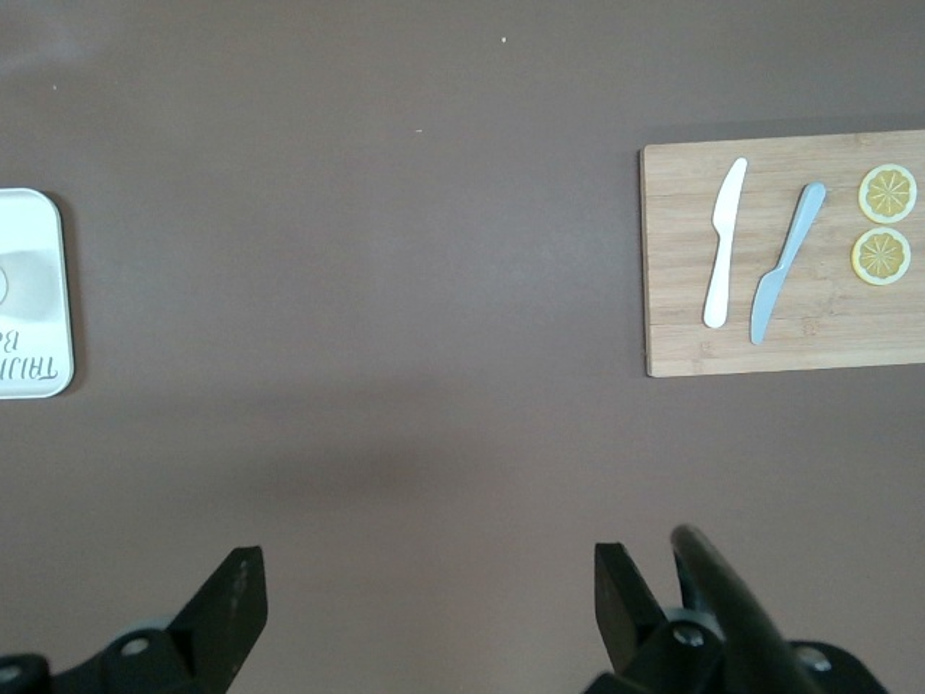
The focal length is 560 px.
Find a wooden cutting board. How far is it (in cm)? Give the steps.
Position in the image: (833, 318)
Endpoints: (780, 137), (792, 370)
Span in the image = sqrt((792 - 780)^2 + (370 - 137)^2) = 233 px
Actual span: about 23.9 cm
Depth = focal length * actual span / span in the image = 560 * 23.9 / 233 = 57.4 cm
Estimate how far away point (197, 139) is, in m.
0.584
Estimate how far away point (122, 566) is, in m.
0.618
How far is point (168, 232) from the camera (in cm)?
59.2
